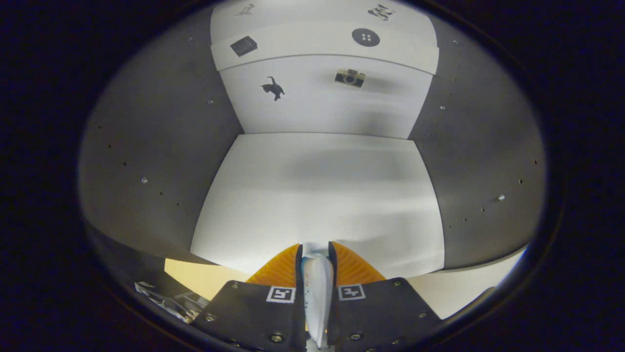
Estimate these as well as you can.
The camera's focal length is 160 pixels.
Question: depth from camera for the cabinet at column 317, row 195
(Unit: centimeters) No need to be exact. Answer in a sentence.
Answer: In this image, the depth of the cabinet at column 317, row 195 is roughly 19 cm.

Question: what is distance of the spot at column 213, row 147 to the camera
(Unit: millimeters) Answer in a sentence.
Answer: The z-distance from the camera to the spot at column 213, row 147 is 215 mm.

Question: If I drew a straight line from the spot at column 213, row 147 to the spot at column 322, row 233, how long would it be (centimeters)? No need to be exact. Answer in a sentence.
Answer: Going straight from the spot at column 213, row 147 to the spot at column 322, row 233 covers 22 cm.

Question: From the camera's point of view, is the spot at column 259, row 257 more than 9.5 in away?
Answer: No

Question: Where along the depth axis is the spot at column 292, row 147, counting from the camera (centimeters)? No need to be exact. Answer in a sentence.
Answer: Measured from the camera, the spot at column 292, row 147 is 24 cm away.

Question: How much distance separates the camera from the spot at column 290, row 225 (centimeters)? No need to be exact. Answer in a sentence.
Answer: The distance between the lens and the spot at column 290, row 225 is 17 cm.

